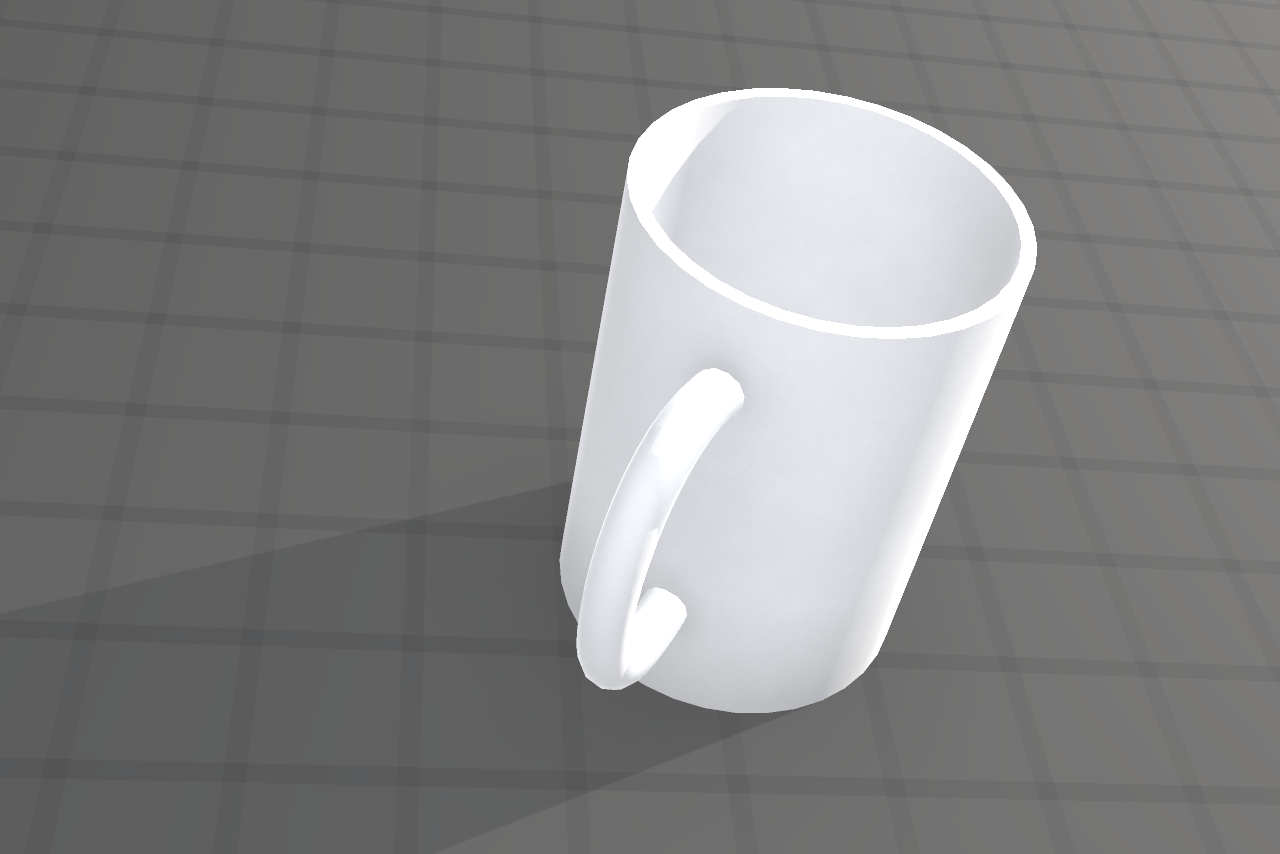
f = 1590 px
Operator: The mug @ x=786, y=391 — depth? Roughly is fine. Write numbers in words.
Robot: two hundred eighty millimetres
Operator: how far apart the spot at pixel x=841, y=273 and the mug @ x=786, y=391
Roughly is fine. Write numbers in words.
Robot: seventy-nine millimetres
Operator: What's farther from the viewpoint: the spot at pixel x=750, y=285 or the spot at pixel x=1199, y=145?
Robot: the spot at pixel x=1199, y=145
Operator: Depth check: which is nearer the camera, the spot at pixel x=332, y=27 or the spot at pixel x=649, y=193?
Robot: the spot at pixel x=649, y=193
Operator: Verify: the spot at pixel x=673, y=124 has smaller depth from the camera than the spot at pixel x=288, y=223. Yes or no?
Robot: yes
Operator: depth from camera for the spot at pixel x=841, y=273
Roughly is fine. Write numbers in words.
Robot: three hundred fifty-one millimetres
Operator: Can you estimate how far the spot at pixel x=649, y=193 is from the spot at pixel x=673, y=124? Roughly is fine. Write numbers in words.
Robot: fourteen millimetres
